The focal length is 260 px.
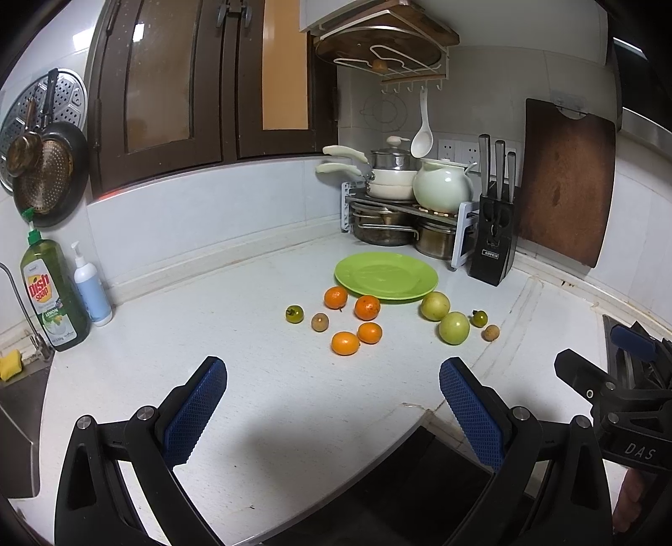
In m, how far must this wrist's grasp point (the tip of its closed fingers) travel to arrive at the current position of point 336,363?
0.22

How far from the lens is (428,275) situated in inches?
20.80

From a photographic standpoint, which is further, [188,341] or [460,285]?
[460,285]

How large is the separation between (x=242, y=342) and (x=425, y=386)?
27.1 cm

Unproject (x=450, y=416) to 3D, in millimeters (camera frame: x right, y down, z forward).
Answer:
(136, 152, 250)

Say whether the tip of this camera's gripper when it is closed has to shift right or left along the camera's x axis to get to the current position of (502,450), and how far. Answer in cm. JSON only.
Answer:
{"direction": "right", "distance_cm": 5.0}

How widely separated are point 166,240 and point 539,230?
92.7cm

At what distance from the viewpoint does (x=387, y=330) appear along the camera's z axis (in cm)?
39.8

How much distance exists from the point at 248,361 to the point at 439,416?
259 mm

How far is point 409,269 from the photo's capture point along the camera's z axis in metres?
0.58

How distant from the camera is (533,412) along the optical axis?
0.23m

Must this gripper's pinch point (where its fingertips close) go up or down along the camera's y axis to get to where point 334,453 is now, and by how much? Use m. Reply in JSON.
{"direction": "down", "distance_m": 0.135}

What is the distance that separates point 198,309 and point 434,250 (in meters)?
0.58

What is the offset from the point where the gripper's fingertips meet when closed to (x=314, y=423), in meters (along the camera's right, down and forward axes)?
(-0.020, 0.117, 0.125)

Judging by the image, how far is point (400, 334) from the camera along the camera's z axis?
0.39 metres

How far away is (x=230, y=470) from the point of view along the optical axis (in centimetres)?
19.5

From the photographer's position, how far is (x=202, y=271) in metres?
0.58

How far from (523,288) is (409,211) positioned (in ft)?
1.15

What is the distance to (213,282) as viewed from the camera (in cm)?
54.7

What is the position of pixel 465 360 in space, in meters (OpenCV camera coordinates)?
(0.190, 0.109, 0.327)

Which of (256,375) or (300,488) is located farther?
(256,375)

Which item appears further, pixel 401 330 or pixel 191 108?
pixel 191 108

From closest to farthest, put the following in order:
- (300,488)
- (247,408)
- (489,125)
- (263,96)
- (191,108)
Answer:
1. (300,488)
2. (247,408)
3. (191,108)
4. (489,125)
5. (263,96)

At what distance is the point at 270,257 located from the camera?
664 millimetres

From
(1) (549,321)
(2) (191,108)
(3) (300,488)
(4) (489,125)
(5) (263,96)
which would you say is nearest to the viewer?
(3) (300,488)

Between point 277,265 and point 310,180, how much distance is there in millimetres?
279

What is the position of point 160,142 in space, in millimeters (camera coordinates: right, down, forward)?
(-426, -352, 460)
